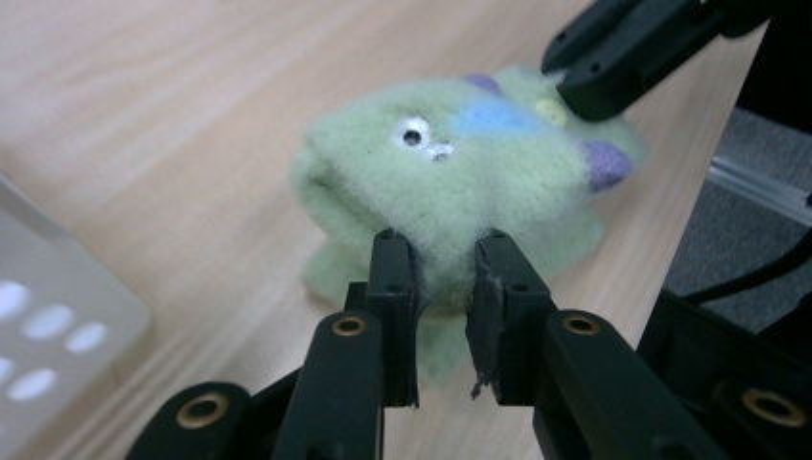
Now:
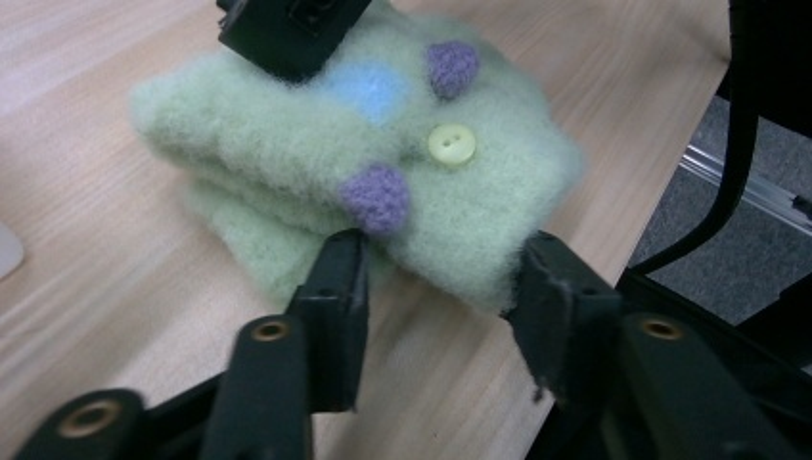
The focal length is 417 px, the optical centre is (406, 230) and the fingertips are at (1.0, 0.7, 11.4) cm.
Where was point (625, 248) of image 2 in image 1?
[662, 267]
